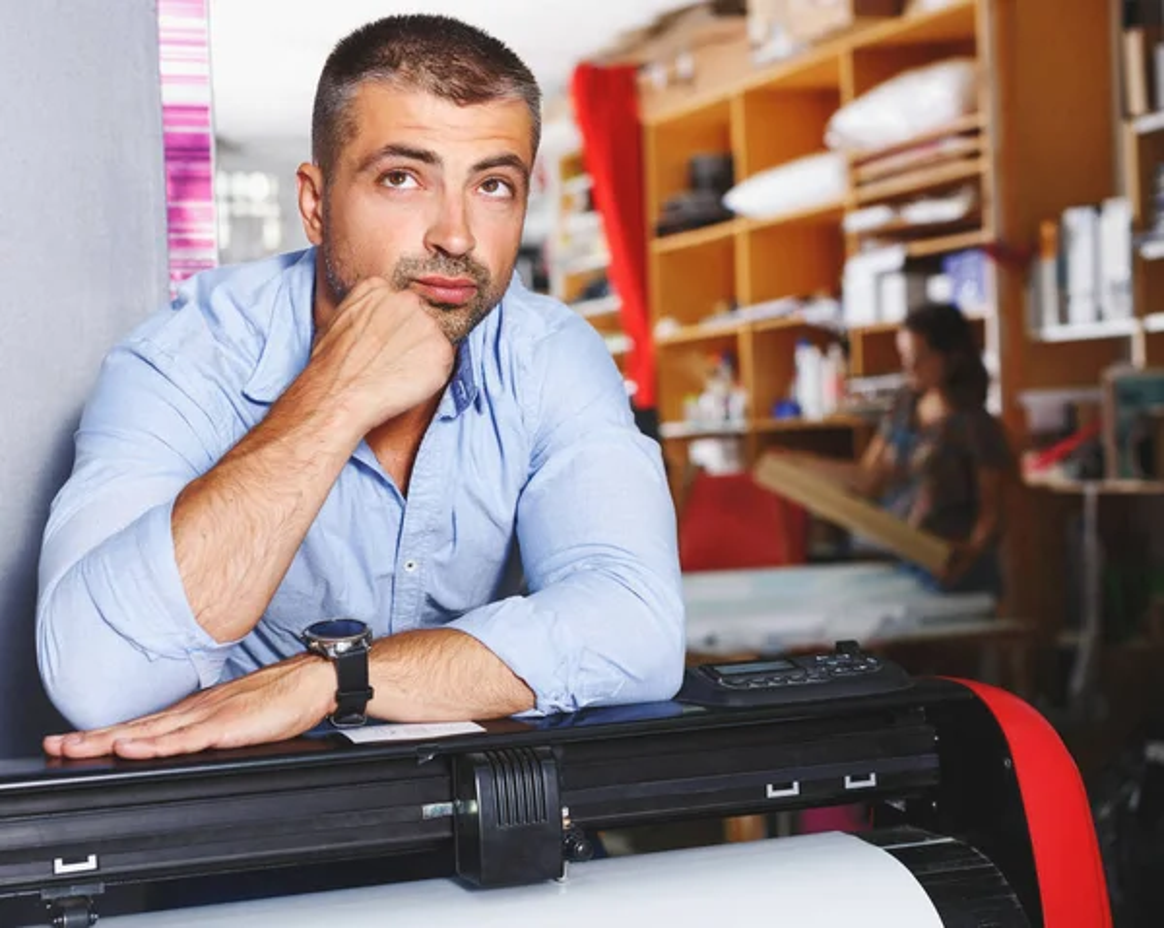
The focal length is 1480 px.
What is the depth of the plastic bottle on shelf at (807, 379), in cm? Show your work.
Edges: (807, 341), (807, 419)
Real size ≈ 29.0 cm
Size in the image = 419 − 341 = 78 px
Depth = focal length × real size / size in the image = 1480 × 29.0 / 78 = 550.3 cm
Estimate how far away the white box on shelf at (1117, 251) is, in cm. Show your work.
Edges: (1114, 197), (1114, 320)
Real size ≈ 32.6 cm
Size in the image = 320 − 197 = 123 px
Depth = focal length × real size / size in the image = 1480 × 32.6 / 123 = 392.3 cm
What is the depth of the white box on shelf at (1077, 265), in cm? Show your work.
Edges: (1079, 206), (1079, 324)
Real size ≈ 32.1 cm
Size in the image = 324 − 206 = 118 px
Depth = focal length × real size / size in the image = 1480 × 32.1 / 118 = 402.6 cm
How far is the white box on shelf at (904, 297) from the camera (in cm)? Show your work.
Edges: (897, 271), (897, 323)
Real size ≈ 16.7 cm
Size in the image = 323 − 271 = 52 px
Depth = focal length × real size / size in the image = 1480 × 16.7 / 52 = 475.3 cm
